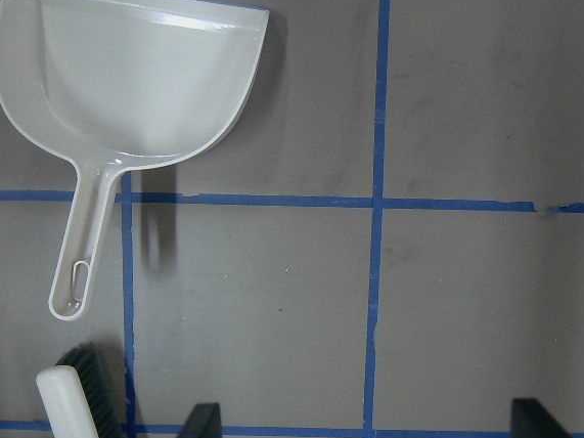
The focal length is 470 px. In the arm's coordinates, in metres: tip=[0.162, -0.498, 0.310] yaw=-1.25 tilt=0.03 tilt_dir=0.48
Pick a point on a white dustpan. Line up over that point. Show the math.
White dustpan: at (121, 84)
Where the gripper would land: (344, 280)
Error right in the picture ~ -0.208 m
Error up in the picture ~ 0.191 m
Picture right, in the arm's axes = (cos(yaw), sin(yaw)) = (cos(-1.25), sin(-1.25)) = (0.315, -0.949)
Picture up, in the arm's axes = (-sin(yaw), cos(yaw)) = (0.949, 0.315)
Move = error right * picture right + error up * picture up = -0.208 * (0.315, -0.949) + 0.191 * (0.949, 0.315) = (0.116, 0.258) m
Goal = tip + move = (0.162, -0.498) + (0.116, 0.258) = (0.278, -0.240) m
Distance to move = sqrt(0.116**2 + 0.258**2) = 0.283 m
Lined up already (within 0.02 m)? 0.283 >= 0.02, so no
